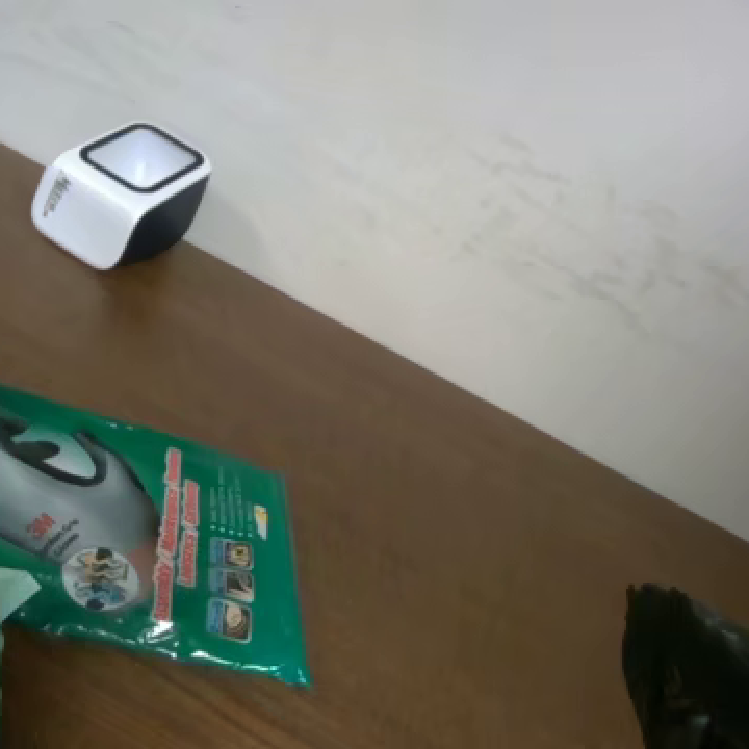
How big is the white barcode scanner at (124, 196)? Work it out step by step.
True size ≈ 12.2 cm
Opposite edges: (56, 158), (185, 230)
Apparent size = √((185 − 56)² + (230 − 158)²) = 148 px
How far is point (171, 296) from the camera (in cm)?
54.2
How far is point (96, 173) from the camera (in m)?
0.512
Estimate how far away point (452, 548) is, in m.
0.420
